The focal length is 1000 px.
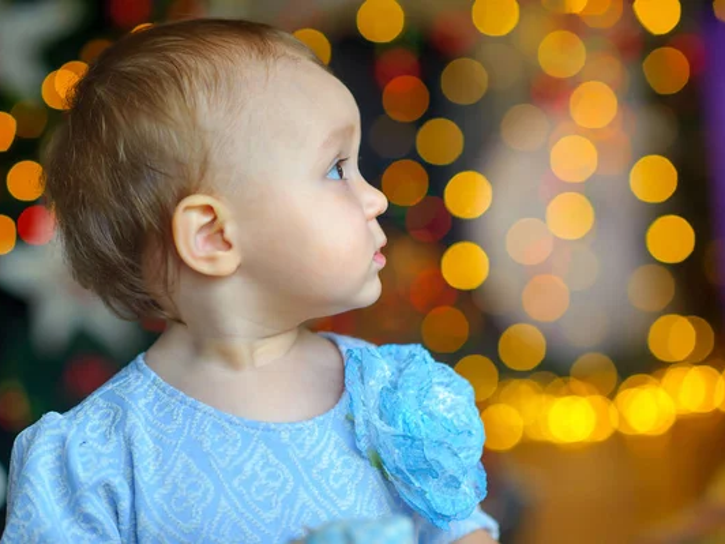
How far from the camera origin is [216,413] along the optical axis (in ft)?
3.12

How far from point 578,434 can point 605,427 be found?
96mm

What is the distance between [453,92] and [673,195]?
754 mm

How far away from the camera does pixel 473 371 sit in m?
3.03

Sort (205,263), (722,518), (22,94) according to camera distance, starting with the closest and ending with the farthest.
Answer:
(205,263), (722,518), (22,94)

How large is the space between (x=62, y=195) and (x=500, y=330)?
220cm

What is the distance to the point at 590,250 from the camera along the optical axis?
3056 mm

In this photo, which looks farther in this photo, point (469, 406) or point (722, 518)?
point (722, 518)

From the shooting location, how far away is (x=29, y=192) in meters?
2.76

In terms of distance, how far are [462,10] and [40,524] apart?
2315 millimetres

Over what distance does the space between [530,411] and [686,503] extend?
651 millimetres

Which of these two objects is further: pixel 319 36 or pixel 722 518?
pixel 319 36

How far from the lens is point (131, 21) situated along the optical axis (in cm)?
283

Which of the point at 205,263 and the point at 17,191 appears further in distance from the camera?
the point at 17,191

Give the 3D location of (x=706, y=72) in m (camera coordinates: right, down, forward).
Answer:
(0.99, -0.57, 2.88)

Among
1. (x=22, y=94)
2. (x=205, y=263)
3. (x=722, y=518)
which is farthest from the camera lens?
(x=22, y=94)

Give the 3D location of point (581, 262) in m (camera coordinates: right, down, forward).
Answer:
(0.66, -0.03, 3.05)

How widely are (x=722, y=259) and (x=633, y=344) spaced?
367mm

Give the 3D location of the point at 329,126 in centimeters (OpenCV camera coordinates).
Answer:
(-3, -14, 96)

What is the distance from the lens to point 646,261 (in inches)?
121

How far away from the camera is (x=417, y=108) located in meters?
2.96

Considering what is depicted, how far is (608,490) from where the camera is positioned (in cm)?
244

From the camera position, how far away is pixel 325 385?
1005 mm
